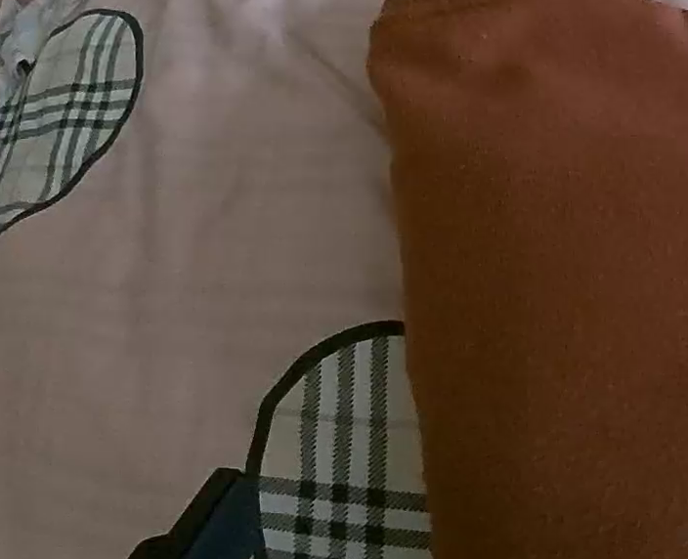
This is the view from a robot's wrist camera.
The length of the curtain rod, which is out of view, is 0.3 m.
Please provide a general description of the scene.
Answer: The scene shows a pale pinkish cloth surface decorated with dark-outlined plaid shapes and a dark blue shape near the bottom. A large piece of plain reddish-brown fabric lies over the right side. Part of a whitish item is visible in the upper left corner.
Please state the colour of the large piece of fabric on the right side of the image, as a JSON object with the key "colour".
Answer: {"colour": "reddish-brown"}
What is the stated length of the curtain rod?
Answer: The stated length of the curtain rod is 0.3 m.
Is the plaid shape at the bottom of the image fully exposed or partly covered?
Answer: The plaid shape at the bottom is partly covered by the fabric on the right.
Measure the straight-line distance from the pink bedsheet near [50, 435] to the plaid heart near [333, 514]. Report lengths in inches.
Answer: My estimate is 5.1in.
